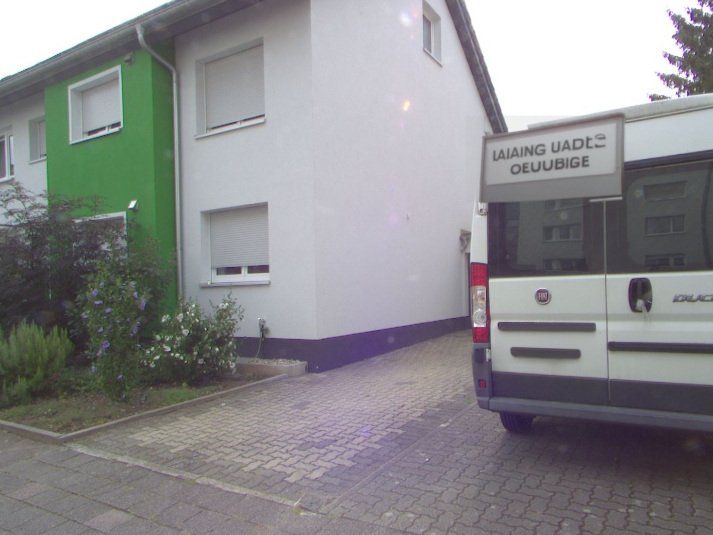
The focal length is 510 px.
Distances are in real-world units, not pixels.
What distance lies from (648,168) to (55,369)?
7106mm

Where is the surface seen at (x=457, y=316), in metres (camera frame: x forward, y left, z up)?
(13.06, -2.63, -1.24)

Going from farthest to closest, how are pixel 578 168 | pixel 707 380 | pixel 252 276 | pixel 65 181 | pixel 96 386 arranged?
pixel 65 181 > pixel 252 276 > pixel 96 386 > pixel 578 168 > pixel 707 380

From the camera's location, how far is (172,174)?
969 cm

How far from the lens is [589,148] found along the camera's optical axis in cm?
360

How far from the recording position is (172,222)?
9639 mm

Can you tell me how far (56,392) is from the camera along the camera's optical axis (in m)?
6.85

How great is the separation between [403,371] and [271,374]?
207 cm

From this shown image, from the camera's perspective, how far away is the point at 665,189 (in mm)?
3268

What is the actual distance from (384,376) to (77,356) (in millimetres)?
4957

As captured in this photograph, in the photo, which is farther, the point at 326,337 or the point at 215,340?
the point at 326,337

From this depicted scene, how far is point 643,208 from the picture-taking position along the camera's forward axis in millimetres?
3314

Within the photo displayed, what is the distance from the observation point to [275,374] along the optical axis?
25.6ft

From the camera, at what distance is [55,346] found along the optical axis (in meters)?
6.90

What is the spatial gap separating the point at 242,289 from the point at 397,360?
9.85ft

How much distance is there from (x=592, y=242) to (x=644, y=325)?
0.64 meters

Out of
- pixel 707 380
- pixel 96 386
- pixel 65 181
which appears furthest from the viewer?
pixel 65 181

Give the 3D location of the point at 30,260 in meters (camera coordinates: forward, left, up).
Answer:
(8.17, 5.13, 0.09)

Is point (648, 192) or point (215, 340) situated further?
point (215, 340)

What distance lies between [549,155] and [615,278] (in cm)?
100

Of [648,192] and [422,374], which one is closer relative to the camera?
[648,192]

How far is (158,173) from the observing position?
372 inches

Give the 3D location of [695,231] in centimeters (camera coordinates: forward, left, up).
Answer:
(315, -215, 22)
